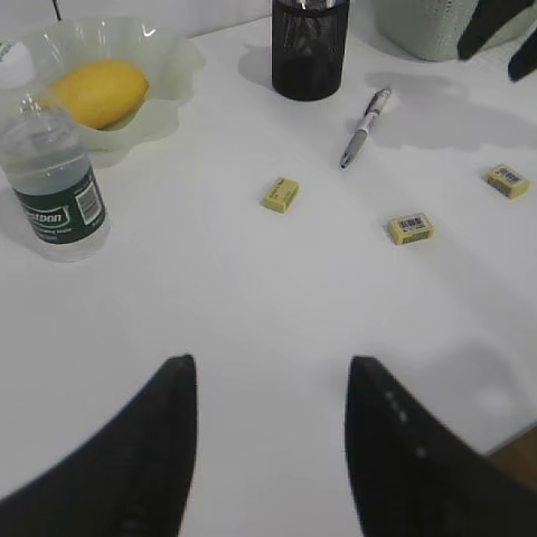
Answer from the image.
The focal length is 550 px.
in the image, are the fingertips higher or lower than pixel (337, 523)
higher
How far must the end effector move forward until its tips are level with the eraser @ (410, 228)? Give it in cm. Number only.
32.7
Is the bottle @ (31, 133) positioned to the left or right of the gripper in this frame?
left
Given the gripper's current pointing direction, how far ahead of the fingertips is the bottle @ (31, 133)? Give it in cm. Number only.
27.2
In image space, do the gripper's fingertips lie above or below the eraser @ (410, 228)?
below
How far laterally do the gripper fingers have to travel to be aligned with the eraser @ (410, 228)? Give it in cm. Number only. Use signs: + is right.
12.0
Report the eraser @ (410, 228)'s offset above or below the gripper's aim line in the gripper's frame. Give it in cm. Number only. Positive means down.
7.4
